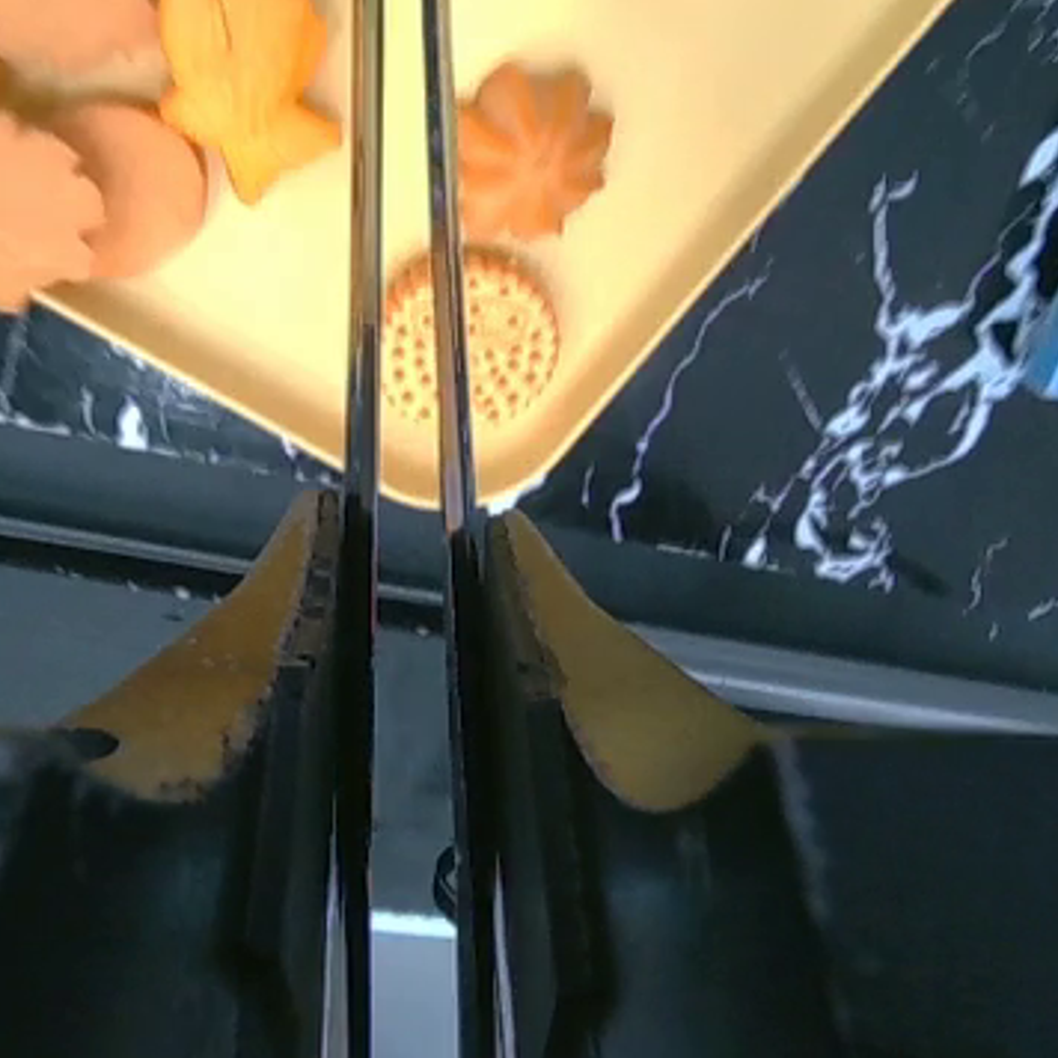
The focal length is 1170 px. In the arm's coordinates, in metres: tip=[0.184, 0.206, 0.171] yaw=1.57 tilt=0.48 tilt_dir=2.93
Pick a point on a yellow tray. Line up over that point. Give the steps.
Yellow tray: pixel (780, 16)
Spot straight below the gripper: (361, 227)
Gap right in the picture ≈ 0.103 m
Gap up in the picture ≈ 0.047 m
Picture right, in the arm's axes = (cos(yaw), sin(yaw)) = (cos(1.57), sin(1.57)) = (0.001, 1.000)
Picture up, in the arm's axes = (-sin(yaw), cos(yaw)) = (-1.000, 0.001)
Move = gap right * picture right + gap up * picture up = 0.103 * (0.001, 1.000) + 0.047 * (-1.000, 0.001) = (-0.047, 0.103) m
Goal = tip + move = (0.184, 0.206) + (-0.047, 0.103) = (0.137, 0.309) m
Distance to move = sqrt((-0.047)^2 + 0.103^2) = 0.113 m
Already lined up (within 0.02 m)? 0.113 >= 0.02, so no
